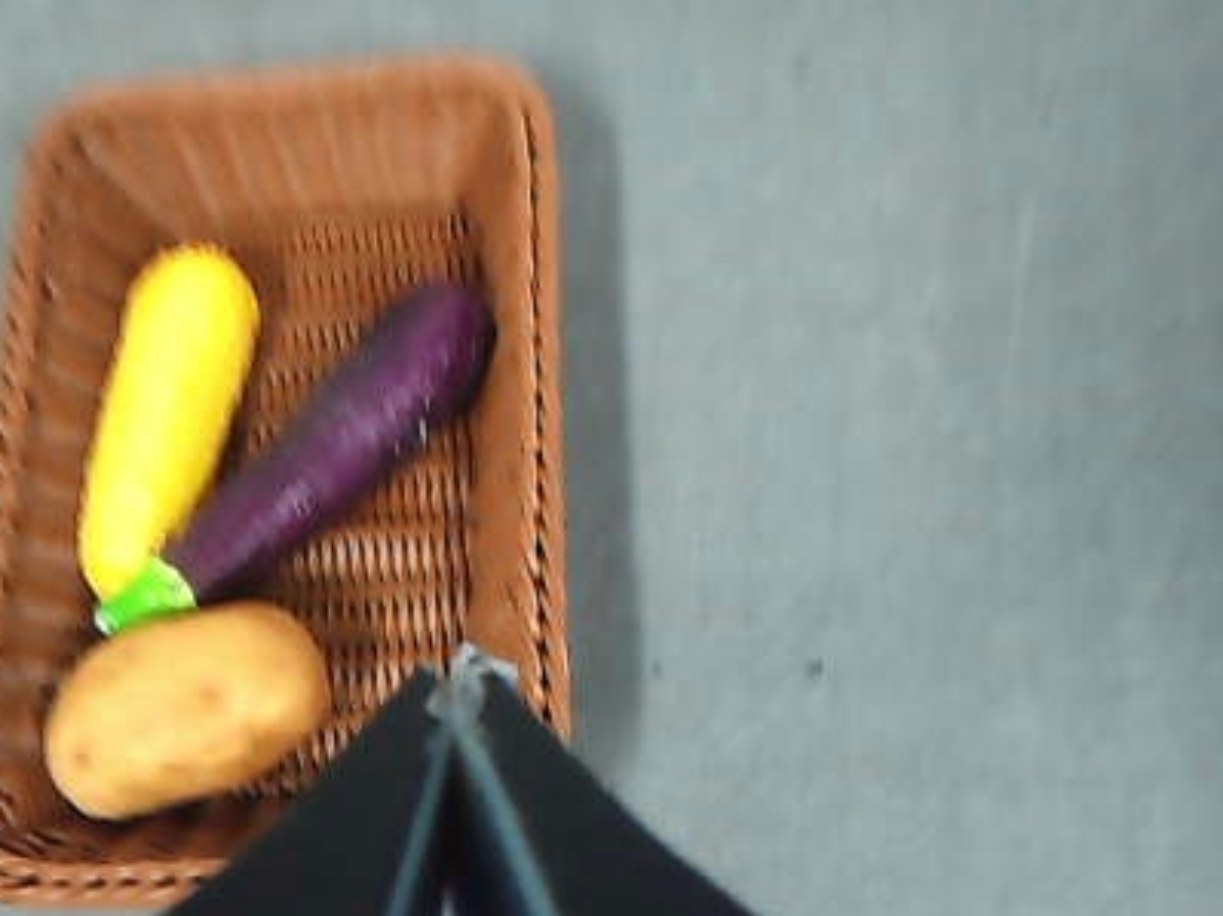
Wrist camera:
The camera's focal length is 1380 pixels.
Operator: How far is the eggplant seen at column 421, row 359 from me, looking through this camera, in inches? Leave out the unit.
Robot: 18.3
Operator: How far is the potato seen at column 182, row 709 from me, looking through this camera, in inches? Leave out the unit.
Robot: 16.2
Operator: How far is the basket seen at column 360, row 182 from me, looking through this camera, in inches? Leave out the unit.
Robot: 20.7
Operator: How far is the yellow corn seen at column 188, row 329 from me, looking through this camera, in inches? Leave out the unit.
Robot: 18.8
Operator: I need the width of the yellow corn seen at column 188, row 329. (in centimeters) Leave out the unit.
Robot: 4.2
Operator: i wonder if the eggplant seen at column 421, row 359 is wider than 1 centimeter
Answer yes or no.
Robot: yes
